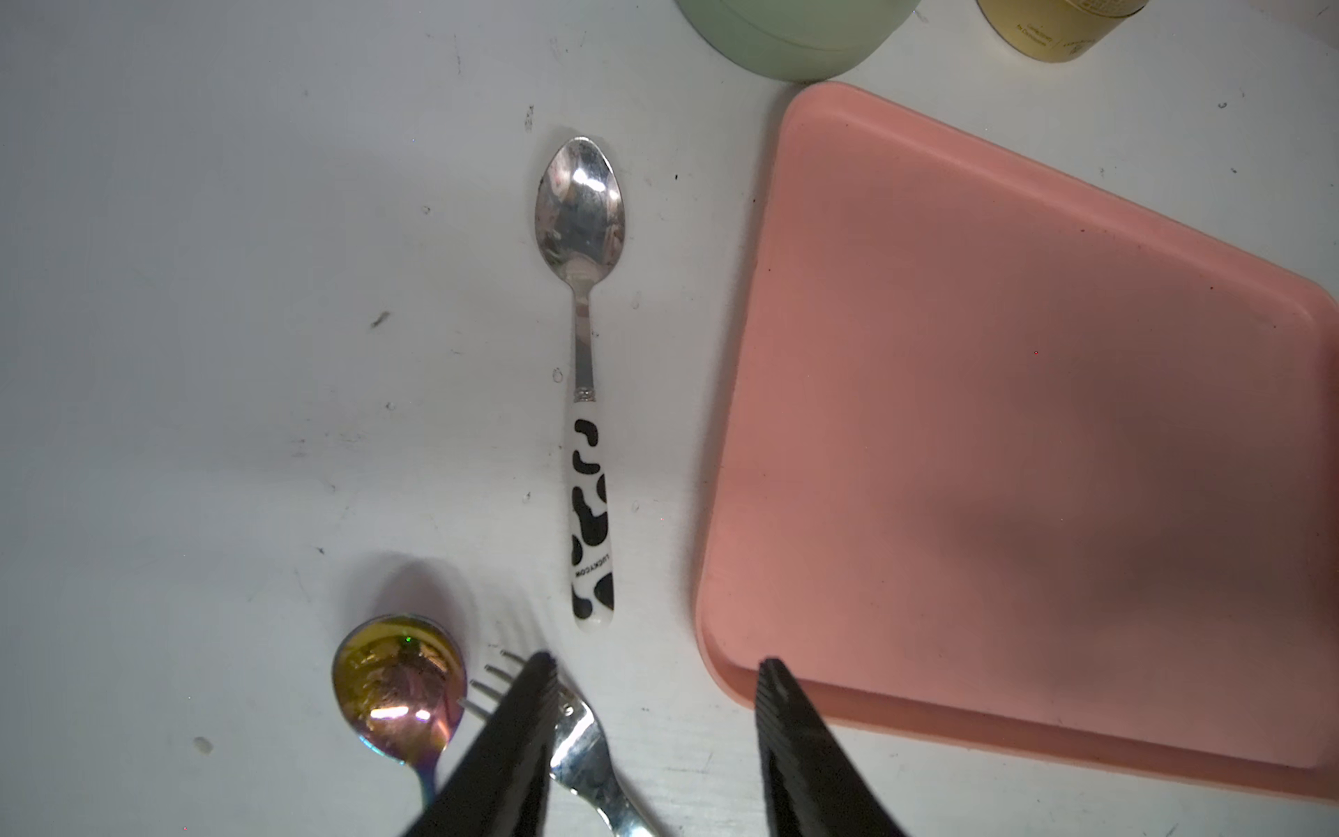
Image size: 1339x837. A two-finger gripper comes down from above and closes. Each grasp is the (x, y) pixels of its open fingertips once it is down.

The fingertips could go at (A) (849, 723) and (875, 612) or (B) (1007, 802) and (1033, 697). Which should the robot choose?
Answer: B

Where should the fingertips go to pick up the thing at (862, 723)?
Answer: [[1017, 780], [1022, 717]]

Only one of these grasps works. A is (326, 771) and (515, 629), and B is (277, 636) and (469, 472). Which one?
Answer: A

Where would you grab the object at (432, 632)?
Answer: [[341, 751], [485, 609]]

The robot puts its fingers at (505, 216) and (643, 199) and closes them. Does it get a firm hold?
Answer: Yes

